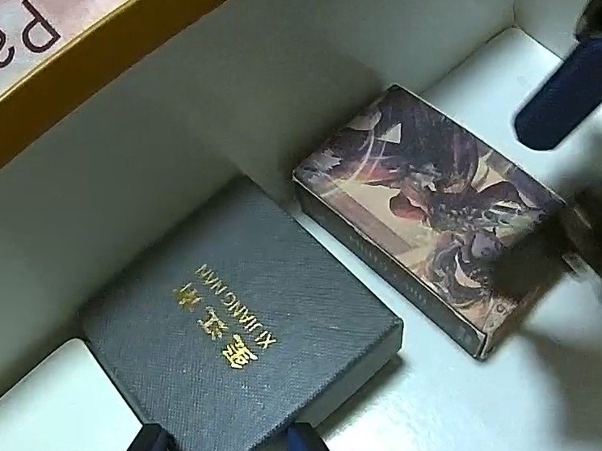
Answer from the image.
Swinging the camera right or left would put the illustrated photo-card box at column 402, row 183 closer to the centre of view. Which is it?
Right
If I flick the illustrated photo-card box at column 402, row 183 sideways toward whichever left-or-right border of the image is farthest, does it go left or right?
Left
